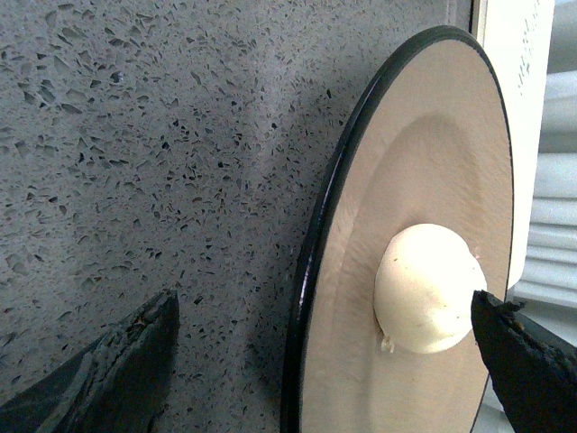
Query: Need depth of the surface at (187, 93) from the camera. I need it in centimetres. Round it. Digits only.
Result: 11
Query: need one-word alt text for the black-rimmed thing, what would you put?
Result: Plate
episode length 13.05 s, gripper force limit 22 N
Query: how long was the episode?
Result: 13.05 s
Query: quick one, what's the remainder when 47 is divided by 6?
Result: 5
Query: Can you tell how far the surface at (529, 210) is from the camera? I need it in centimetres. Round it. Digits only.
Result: 50
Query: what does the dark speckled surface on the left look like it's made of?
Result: stone or a stone-like composite
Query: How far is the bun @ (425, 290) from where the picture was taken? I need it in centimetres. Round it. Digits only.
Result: 14
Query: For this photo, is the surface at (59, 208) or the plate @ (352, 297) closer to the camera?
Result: surface at (59, 208)
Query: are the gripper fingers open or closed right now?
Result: open
